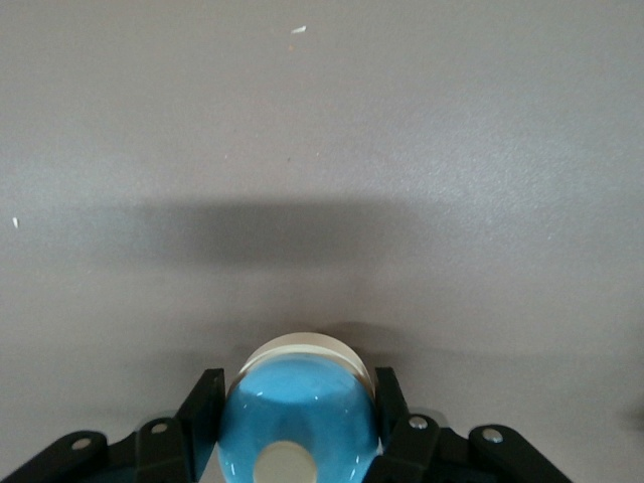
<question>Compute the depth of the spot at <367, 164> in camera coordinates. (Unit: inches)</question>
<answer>6.6 in, roughly.</answer>
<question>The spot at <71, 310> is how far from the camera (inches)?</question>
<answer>7.6 in, roughly.</answer>
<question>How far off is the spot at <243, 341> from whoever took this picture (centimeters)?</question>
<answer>That's 18.2 cm.</answer>
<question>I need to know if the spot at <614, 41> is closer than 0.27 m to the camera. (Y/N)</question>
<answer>Y</answer>
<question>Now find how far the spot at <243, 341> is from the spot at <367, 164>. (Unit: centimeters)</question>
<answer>Somewhere around 9.9 cm.</answer>
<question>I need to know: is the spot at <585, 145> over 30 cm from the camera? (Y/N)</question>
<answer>N</answer>
